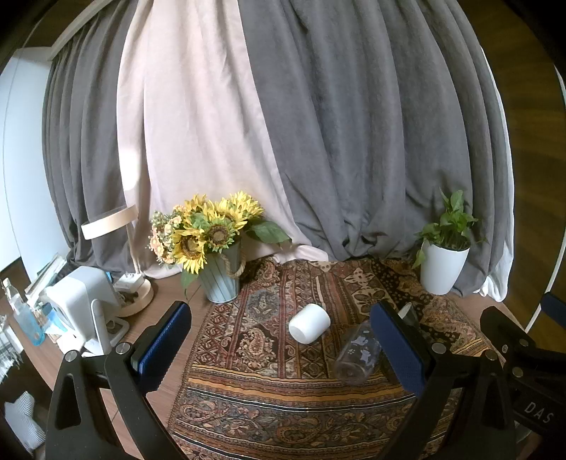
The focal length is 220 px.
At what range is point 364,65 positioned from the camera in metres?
0.376

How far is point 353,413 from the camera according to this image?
25.0cm

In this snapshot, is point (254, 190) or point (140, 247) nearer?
point (254, 190)

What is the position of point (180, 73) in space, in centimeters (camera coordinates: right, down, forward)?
(-27.5, -45.7, 41.6)

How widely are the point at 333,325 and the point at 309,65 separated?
1.995 feet

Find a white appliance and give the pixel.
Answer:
(81, 304)

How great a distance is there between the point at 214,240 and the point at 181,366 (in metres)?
0.272

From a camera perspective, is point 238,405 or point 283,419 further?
point 238,405

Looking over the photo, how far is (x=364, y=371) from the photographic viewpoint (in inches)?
10.97

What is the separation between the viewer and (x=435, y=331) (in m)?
0.369

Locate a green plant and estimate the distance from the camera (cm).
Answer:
(442,265), 43.3 cm

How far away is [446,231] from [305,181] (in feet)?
1.279

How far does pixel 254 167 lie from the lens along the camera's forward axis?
52.6 cm

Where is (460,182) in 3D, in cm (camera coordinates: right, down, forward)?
(46.1, -14.8, 40.2)

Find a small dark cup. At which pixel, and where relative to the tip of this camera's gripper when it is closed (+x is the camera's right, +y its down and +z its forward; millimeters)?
(409, 313), offset (262, 115, 239)

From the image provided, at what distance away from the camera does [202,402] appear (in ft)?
0.928

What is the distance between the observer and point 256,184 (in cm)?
54.5

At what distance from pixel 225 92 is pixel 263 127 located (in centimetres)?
15.4

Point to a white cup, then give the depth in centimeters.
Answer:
(309, 323), 39.8 centimeters

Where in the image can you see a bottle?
[25,318]

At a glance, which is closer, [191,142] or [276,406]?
[276,406]

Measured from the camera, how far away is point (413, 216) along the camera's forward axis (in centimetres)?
58.7
